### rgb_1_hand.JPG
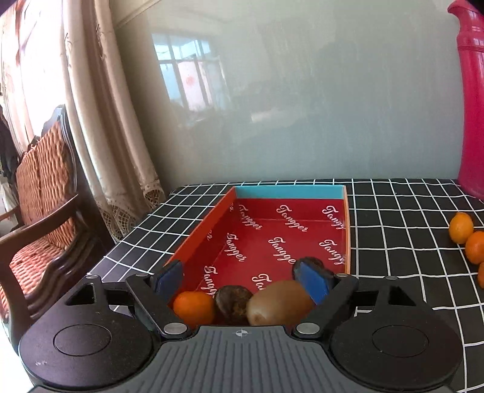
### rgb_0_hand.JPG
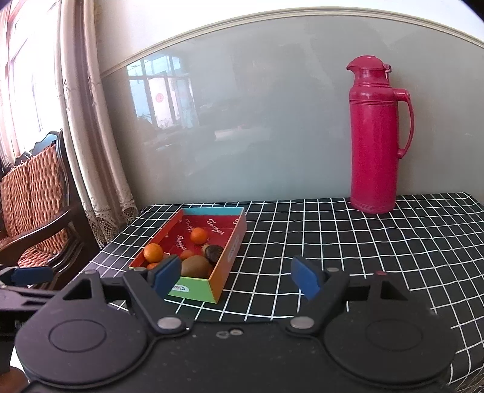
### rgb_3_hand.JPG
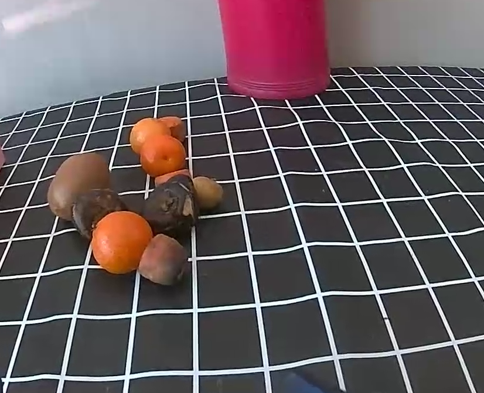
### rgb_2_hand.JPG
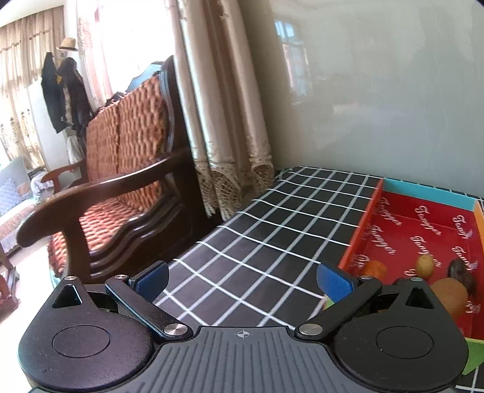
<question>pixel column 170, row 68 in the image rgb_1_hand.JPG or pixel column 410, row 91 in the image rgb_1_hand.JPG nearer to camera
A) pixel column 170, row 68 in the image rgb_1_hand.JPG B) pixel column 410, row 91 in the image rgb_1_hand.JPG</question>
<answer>B</answer>
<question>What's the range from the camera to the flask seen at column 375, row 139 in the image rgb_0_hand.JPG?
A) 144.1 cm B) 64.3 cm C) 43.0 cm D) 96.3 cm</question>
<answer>C</answer>
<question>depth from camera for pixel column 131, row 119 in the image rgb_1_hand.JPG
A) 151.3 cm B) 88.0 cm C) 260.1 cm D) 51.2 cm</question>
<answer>D</answer>
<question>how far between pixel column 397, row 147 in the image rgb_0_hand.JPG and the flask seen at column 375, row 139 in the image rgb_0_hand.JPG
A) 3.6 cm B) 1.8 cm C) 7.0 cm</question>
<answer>C</answer>
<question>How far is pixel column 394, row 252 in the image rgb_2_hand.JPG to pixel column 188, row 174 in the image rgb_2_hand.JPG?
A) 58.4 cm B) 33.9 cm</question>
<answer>A</answer>
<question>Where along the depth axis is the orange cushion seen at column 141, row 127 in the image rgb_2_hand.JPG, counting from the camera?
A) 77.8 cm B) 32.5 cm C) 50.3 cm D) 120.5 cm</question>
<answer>A</answer>
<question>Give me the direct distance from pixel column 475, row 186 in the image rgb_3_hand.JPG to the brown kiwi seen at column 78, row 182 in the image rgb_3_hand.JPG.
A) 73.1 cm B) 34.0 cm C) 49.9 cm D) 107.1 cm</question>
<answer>B</answer>
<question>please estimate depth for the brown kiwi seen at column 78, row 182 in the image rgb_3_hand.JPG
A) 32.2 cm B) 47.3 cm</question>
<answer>A</answer>
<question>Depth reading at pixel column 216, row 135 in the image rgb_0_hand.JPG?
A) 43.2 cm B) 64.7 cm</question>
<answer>B</answer>
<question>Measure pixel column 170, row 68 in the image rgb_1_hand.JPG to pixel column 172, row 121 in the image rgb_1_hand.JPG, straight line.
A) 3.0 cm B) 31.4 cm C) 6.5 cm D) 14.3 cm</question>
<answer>D</answer>
